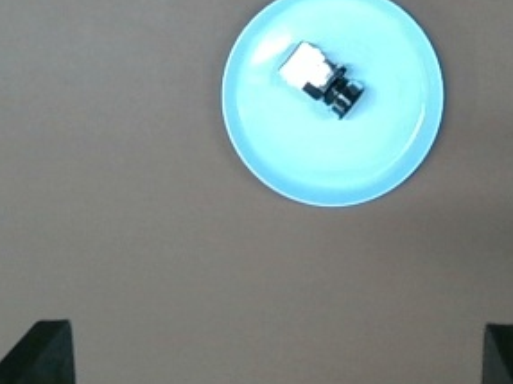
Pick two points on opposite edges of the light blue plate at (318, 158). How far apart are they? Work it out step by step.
True span ≈ 18.6 cm
Edge pixels: (223, 96), (443, 96)
Span in pixels = 443 - 223 = 220 px
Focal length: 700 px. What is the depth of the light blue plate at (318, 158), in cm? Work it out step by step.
Distance = focal length × true span / span in pixels = 700 × 18.6 / 220 = 59.2 cm
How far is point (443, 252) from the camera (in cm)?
60.4
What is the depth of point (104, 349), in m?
0.617
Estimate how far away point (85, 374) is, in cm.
61.9
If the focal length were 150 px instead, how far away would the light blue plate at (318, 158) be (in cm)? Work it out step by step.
Distance = focal length × true span / span in pixels = 150 × 18.6 / 220 = 12.7 cm
